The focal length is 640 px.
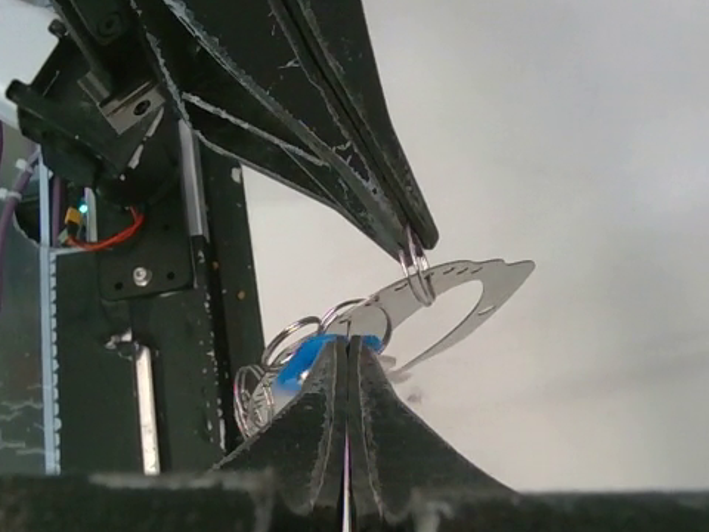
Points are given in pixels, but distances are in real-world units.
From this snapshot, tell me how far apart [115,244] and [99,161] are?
4.16 inches

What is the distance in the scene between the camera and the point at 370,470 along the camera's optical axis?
0.076m

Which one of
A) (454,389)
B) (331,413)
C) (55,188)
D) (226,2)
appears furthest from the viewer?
(55,188)

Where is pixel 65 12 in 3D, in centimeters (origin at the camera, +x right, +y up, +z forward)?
(-6.8, 5.9, 15.0)

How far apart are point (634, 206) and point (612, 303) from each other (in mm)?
81

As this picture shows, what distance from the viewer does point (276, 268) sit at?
0.485 m

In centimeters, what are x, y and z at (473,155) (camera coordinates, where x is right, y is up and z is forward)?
(9.4, 8.7, 50.7)

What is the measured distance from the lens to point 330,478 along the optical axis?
0.074 m

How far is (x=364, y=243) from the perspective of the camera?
487 mm

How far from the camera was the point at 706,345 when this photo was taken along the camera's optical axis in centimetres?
44.8

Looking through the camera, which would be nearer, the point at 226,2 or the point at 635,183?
the point at 226,2

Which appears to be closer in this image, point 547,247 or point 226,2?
point 226,2

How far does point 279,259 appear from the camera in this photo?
487mm

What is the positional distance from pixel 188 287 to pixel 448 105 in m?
0.253

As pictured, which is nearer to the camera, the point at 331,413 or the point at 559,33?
the point at 331,413

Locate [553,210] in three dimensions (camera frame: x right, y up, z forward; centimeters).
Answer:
(15.2, 4.2, 48.8)

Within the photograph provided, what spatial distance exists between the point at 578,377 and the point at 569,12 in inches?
12.31

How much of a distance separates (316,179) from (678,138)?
0.418 meters

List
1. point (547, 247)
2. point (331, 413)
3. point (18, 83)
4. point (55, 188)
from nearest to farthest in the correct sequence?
point (331, 413) < point (18, 83) < point (547, 247) < point (55, 188)

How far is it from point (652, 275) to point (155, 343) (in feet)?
1.209

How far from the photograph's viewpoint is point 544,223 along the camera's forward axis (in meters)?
0.485

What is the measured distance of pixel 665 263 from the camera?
1.539 feet

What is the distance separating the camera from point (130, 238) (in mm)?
489
